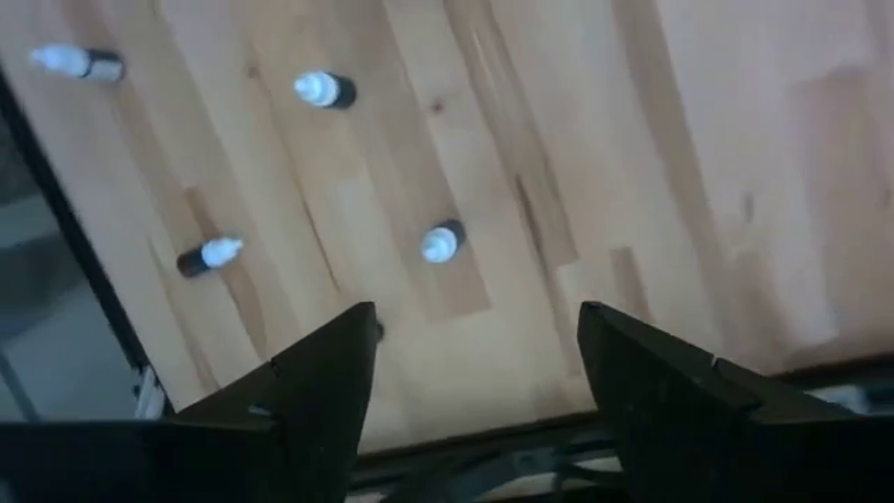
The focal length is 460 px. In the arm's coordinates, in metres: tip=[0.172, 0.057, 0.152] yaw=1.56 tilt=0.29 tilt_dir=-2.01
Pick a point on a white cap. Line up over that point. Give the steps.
White cap: pixel (439, 242)
Where the gripper would land: (538, 216)
Error right in the image ≈ -0.048 m
Error up in the image ≈ -0.010 m
Image right, in the arm's axes = (cos(yaw), sin(yaw)) = (cos(1.56), sin(1.56)) = (0.011, 1.000)
Image up, in the arm's axes = (-sin(yaw), cos(yaw)) = (-1.000, 0.011)
Move = error right × image right + error up × image up = -0.048 × (0.011, 1.000) + (-0.010) × (-1.000, 0.011) = (0.009, -0.048) m
New position = tip + move = (0.172, 0.057) + (0.009, -0.048) = (0.181, 0.009) m
Distance to move = √(0.009² + (-0.048)²) = 0.049 m
Lined up already (within 0.02 m)? 0.049 ≥ 0.02, so no
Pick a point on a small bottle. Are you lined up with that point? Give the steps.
Small bottle: pixel (73, 62)
Where the gripper would land: (538, 216)
Error right in the image ≈ -0.272 m
Error up in the image ≈ 0.089 m
Image right, in the arm's axes = (cos(yaw), sin(yaw)) = (cos(1.56), sin(1.56)) = (0.011, 1.000)
Image up, in the arm's axes = (-sin(yaw), cos(yaw)) = (-1.000, 0.011)
Move = error right × image right + error up × image up = -0.272 × (0.011, 1.000) + 0.089 × (-1.000, 0.011) = (-0.092, -0.271) m
New position = tip + move = (0.172, 0.057) + (-0.092, -0.271) = (0.080, -0.214) m
Distance to move = √((-0.092)² + (-0.271)²) = 0.286 m
Lined up (within 0.02 m)? 0.286 ≥ 0.02, so no
